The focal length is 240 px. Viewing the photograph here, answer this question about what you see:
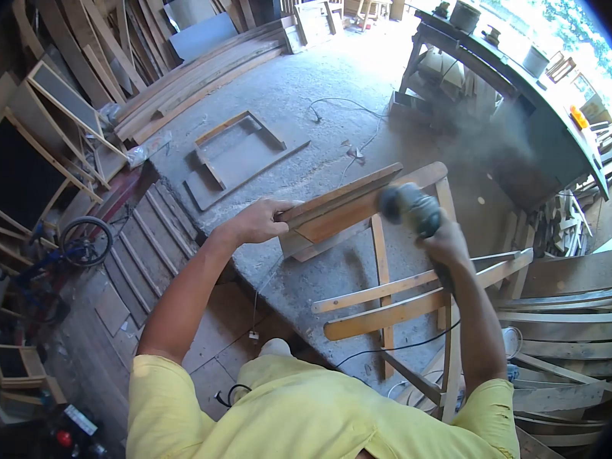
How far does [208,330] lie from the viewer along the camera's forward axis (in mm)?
1289

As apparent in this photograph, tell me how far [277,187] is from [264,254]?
380mm

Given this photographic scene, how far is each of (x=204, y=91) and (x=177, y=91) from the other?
236 mm

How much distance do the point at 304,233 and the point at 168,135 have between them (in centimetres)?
159.9

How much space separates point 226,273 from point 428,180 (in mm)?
1193

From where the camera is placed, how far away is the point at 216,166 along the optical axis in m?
1.334

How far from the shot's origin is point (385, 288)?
1012mm

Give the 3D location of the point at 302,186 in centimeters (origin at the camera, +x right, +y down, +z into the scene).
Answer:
(-2.1, -23.8, 131.6)

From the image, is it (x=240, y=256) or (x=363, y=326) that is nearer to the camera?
(x=363, y=326)

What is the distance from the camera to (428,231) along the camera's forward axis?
16.84 inches

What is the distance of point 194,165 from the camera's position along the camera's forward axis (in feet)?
4.445

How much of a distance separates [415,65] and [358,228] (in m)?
1.297

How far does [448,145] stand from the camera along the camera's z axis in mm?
1434

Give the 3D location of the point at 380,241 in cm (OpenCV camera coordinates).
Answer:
(35.0, 5.7, 109.0)

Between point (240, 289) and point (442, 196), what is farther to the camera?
point (240, 289)

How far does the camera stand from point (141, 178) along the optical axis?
161.7 centimetres

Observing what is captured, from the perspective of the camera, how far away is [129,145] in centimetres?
144.1

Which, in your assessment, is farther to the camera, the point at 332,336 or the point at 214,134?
the point at 214,134

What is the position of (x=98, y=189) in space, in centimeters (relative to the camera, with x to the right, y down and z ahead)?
(-171.2, -34.2, 140.2)

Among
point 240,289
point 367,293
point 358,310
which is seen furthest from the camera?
point 240,289

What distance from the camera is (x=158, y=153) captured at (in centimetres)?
144.7

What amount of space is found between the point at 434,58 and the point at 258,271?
1910 millimetres

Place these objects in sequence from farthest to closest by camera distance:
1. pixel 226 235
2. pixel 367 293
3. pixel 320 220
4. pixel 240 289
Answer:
1. pixel 240 289
2. pixel 367 293
3. pixel 320 220
4. pixel 226 235
